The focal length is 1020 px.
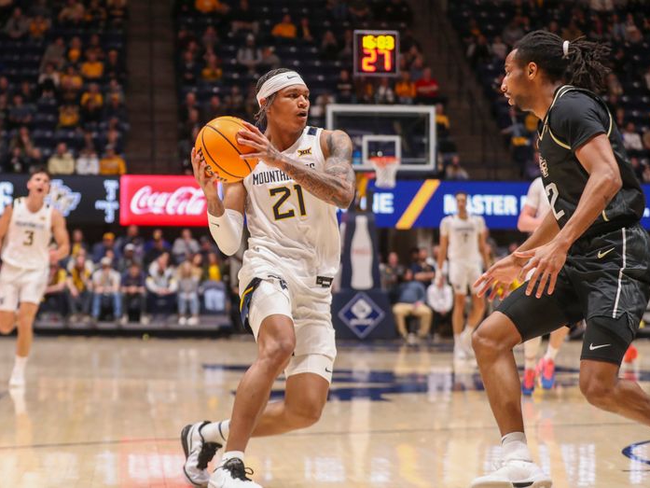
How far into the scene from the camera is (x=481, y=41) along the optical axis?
849 inches

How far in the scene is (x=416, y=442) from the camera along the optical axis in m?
6.30

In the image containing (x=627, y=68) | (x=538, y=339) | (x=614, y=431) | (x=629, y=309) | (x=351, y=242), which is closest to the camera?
(x=629, y=309)

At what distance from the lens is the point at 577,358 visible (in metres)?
12.5

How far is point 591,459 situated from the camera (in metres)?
5.70

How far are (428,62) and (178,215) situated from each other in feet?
25.7

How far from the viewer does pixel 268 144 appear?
4414 millimetres

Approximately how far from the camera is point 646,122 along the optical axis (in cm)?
2054

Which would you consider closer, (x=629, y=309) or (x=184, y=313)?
(x=629, y=309)

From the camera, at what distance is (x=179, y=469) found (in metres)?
5.47

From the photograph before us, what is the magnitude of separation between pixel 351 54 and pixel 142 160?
517 cm

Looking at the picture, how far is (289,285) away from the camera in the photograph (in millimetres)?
4762

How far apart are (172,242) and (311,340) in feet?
46.3

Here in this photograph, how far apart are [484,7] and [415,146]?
8585 millimetres

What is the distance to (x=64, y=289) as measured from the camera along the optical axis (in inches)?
652

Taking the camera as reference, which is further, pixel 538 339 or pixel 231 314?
pixel 231 314

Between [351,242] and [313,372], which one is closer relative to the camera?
[313,372]

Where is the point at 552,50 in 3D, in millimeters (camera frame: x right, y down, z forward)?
(994, -844, 4448)

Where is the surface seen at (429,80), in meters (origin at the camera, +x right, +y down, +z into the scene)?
(2.04, -3.19, 19.90)

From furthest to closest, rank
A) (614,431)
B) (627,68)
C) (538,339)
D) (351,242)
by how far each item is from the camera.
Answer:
(627,68)
(351,242)
(538,339)
(614,431)

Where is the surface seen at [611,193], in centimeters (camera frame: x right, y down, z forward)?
(113, -20, 400)

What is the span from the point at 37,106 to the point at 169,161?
2807mm

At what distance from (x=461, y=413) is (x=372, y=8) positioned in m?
16.1
